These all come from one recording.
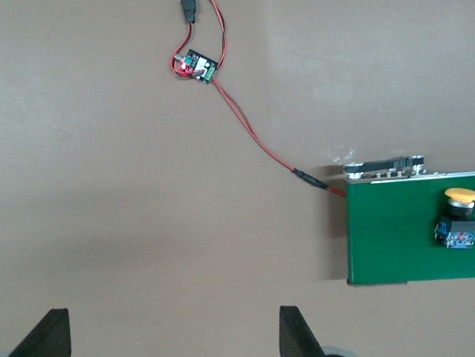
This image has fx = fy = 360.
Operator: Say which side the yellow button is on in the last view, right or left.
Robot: right
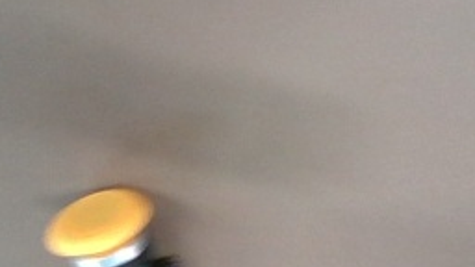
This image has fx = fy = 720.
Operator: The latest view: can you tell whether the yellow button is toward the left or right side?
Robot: left
